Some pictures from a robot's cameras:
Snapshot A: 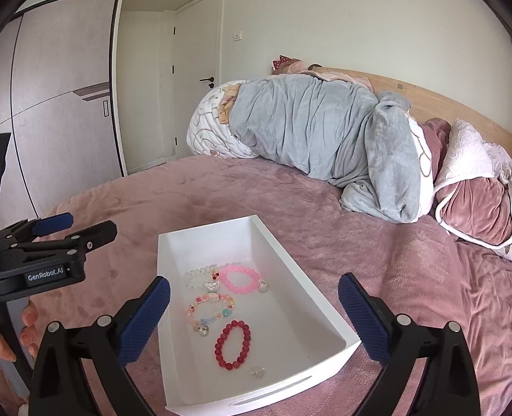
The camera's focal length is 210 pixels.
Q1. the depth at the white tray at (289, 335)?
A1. The depth is 10.3 in.

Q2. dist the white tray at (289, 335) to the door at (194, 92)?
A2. Estimated: 90.9 in.

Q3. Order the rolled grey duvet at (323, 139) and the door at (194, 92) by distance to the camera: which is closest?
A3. Looks like the rolled grey duvet.

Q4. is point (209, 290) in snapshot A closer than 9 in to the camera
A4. no

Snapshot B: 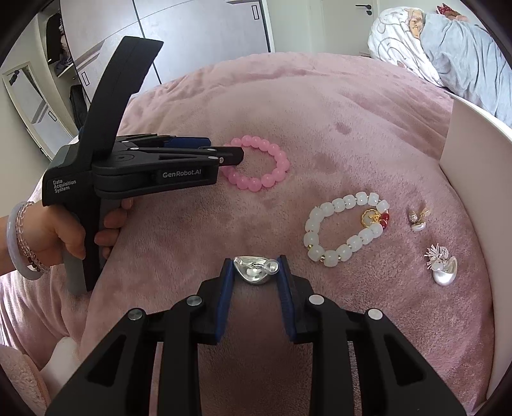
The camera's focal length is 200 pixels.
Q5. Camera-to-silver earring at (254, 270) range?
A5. The silver earring at (254, 270) sits about 4.4 in away.

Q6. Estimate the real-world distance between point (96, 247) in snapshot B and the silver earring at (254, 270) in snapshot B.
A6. My estimate is 5.2 in.

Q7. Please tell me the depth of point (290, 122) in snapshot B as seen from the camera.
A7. Roughly 8.4 in.

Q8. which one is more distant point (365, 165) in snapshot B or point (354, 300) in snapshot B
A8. Point (365, 165) in snapshot B, it's more distant.

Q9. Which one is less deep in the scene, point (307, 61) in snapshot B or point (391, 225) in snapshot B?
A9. The closer one is point (391, 225) in snapshot B.

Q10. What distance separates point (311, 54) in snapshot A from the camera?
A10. I'd estimate 42.7 in.

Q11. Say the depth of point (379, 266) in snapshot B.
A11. The depth is 4.1 in.

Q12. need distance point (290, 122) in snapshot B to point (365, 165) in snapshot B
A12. Somewhere around 4.0 in.

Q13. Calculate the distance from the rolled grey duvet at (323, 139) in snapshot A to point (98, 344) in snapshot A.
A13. It's about 31.3 in.

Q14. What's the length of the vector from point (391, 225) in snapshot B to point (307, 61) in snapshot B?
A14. approx 18.5 in

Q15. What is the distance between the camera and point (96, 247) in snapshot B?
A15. Estimated at 4.8 in.

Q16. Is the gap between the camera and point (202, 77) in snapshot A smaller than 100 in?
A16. yes

